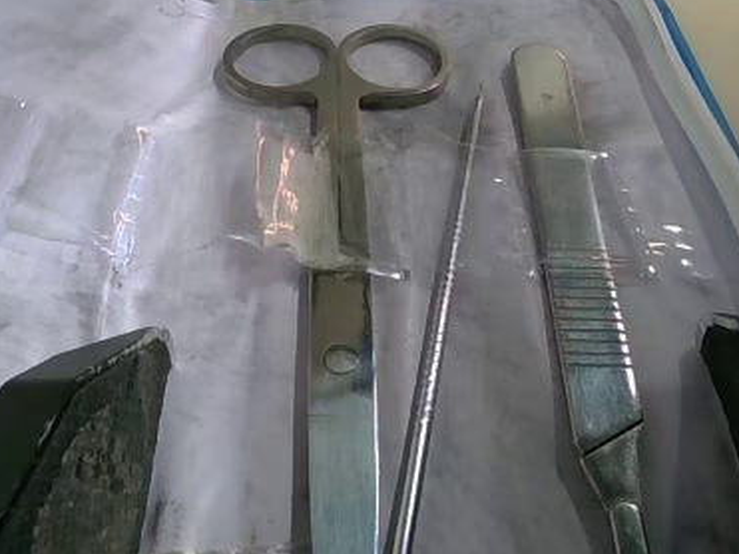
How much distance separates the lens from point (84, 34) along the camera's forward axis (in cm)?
15.3

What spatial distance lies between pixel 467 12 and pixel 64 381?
0.416ft

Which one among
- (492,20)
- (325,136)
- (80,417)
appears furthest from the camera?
(492,20)

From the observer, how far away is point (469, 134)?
140 millimetres

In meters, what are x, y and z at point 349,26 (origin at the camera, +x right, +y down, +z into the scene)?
(-0.004, -0.053, 0.165)

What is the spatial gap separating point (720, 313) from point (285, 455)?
6.1cm

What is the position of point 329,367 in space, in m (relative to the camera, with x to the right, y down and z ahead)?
(-0.005, 0.012, 0.105)

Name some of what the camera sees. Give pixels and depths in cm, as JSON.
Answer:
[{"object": "thin probe", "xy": [421, 451], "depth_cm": 9.8}]

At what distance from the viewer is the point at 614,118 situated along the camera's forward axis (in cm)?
14.2

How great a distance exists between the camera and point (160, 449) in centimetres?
9.7

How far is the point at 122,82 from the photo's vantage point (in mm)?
143

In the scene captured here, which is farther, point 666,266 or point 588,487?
point 666,266

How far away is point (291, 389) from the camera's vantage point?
0.104 m

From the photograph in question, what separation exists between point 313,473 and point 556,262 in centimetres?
4.9

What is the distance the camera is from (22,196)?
11.9 centimetres

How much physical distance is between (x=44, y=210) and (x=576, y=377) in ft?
0.264

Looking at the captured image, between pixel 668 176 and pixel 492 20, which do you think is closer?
pixel 668 176

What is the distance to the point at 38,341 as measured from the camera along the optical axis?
10.1cm
